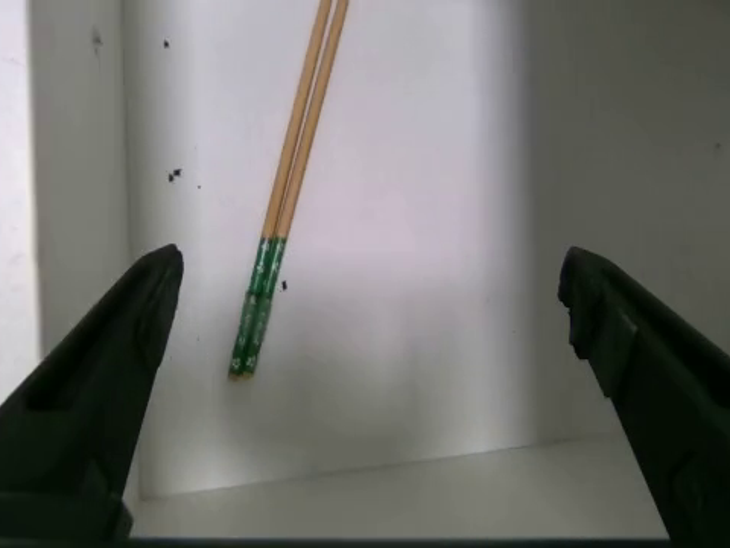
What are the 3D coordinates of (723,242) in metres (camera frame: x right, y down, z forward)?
(0.238, -0.021, 0.339)

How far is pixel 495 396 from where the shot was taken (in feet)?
0.972

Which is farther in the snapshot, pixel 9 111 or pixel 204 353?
pixel 204 353

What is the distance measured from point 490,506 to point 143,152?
241 mm

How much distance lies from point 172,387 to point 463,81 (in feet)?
0.766

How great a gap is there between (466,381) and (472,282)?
0.189 ft

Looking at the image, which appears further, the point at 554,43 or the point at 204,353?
the point at 554,43

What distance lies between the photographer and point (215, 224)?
25.2cm

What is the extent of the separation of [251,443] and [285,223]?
11.7 centimetres

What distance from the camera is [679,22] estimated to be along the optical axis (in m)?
0.332

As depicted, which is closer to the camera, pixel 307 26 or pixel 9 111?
pixel 9 111

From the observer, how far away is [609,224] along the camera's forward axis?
31.7 cm

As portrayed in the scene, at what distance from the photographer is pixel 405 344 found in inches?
11.07

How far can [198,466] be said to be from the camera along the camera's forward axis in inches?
9.77

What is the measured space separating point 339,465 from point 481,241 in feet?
0.492

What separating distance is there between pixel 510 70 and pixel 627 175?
101mm

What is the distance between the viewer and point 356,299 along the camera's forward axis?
273mm

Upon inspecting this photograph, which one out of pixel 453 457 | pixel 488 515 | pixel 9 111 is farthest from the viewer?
pixel 453 457

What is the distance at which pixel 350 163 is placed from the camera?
10.70 inches

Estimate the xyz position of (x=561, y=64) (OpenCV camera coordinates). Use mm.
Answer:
(121, -129, 308)

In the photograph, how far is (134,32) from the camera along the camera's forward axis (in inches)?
9.41

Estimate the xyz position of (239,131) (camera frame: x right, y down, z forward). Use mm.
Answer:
(-66, -74, 255)

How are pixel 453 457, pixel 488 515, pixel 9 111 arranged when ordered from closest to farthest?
pixel 9 111
pixel 488 515
pixel 453 457
